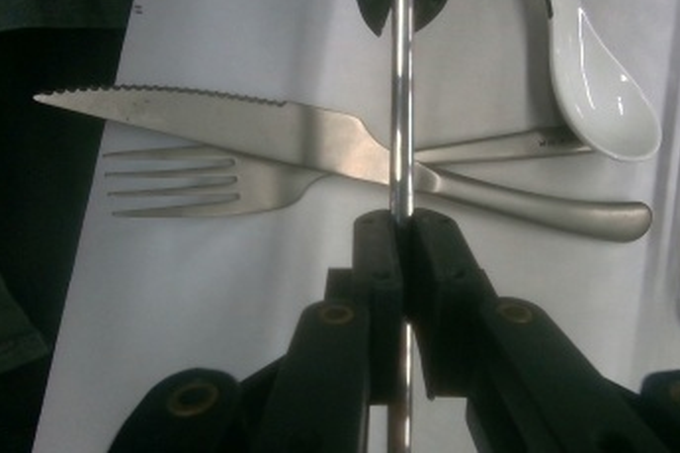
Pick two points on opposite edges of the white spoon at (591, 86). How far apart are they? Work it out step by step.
Physical size ≈ 6.8 cm
Edge pixels: (549, 18), (637, 160)
Size in the image = √((637 - 549)² + (160 - 18)²) = 167 px
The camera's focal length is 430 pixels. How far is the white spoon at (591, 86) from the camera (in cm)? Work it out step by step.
Distance = focal length × physical size / size in the image = 430 × 6.8 / 167 = 17.5 cm
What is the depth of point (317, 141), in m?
0.144
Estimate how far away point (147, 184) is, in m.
0.139
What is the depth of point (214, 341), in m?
0.145
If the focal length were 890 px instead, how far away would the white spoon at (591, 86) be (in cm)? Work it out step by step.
Distance = focal length × physical size / size in the image = 890 × 6.8 / 167 = 36.2 cm
